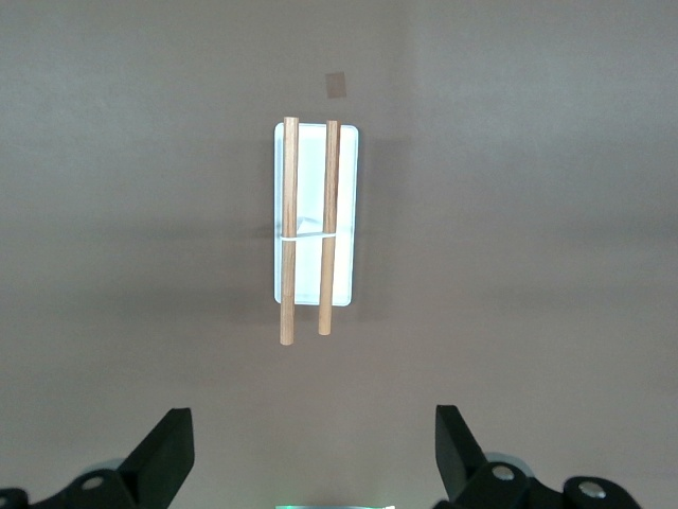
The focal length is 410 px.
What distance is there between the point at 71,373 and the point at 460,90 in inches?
26.55

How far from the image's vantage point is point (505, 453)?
2.118 feet

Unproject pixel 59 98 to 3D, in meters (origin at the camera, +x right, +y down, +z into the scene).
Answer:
(-0.354, -0.202, 0.510)

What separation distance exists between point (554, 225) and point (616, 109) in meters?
0.161

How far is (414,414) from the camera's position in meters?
0.627

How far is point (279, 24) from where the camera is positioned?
0.492 metres

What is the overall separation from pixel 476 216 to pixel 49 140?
0.565 meters

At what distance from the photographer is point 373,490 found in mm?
661

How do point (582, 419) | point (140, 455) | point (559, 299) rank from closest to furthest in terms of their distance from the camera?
point (140, 455) → point (559, 299) → point (582, 419)

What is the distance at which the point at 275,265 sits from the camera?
21.97 inches

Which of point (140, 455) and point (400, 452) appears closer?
point (140, 455)

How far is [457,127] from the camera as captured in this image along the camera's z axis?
1.718 feet

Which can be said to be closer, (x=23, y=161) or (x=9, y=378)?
(x=23, y=161)

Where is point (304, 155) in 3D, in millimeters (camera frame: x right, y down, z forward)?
(-48, -131, 519)

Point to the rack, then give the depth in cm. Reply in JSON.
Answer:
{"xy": [309, 180], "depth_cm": 52.3}

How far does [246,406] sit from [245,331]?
4.87 inches

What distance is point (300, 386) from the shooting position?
0.613 m

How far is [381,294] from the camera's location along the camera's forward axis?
0.578 metres
